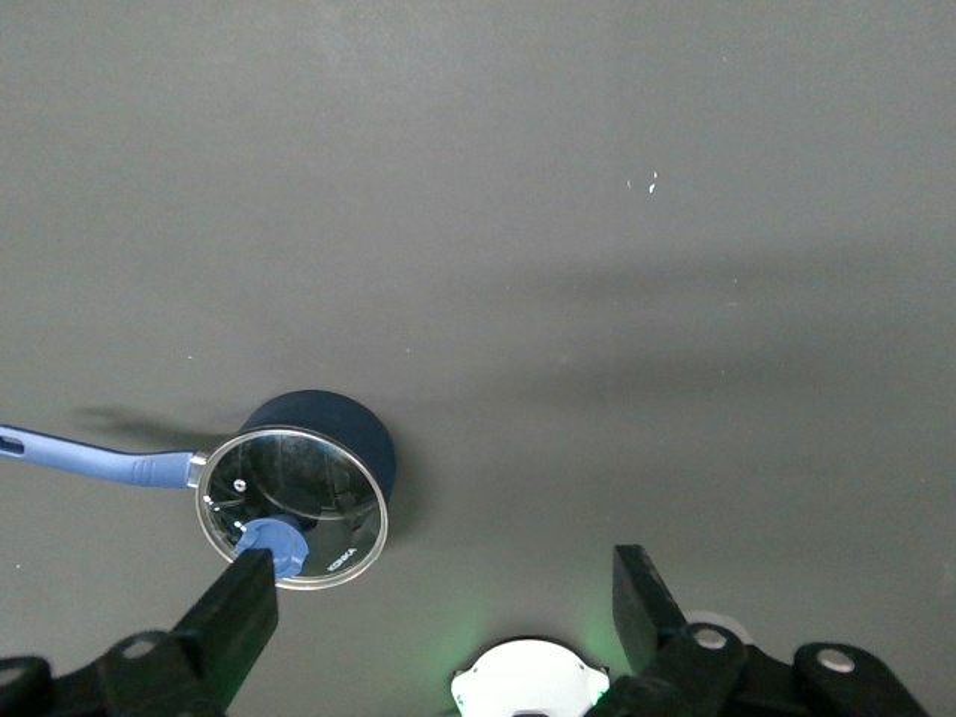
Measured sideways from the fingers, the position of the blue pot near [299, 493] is 15.5 cm left.
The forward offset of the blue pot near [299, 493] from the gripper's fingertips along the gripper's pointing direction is 34.9 cm.
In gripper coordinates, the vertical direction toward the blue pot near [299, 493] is down.
